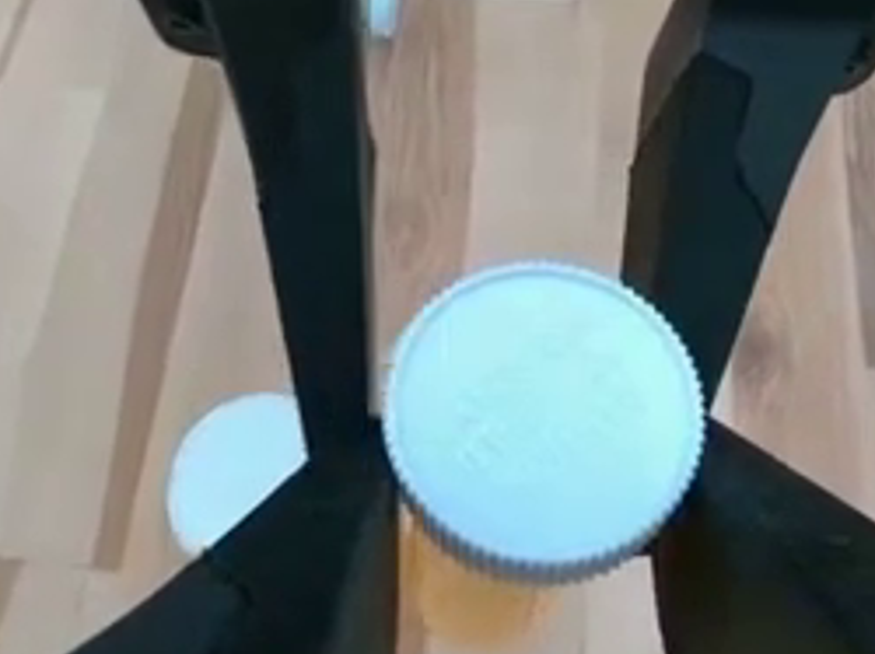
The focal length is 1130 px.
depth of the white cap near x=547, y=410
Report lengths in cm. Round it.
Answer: Roughly 9 cm from the viewpoint.
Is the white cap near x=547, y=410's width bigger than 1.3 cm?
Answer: yes
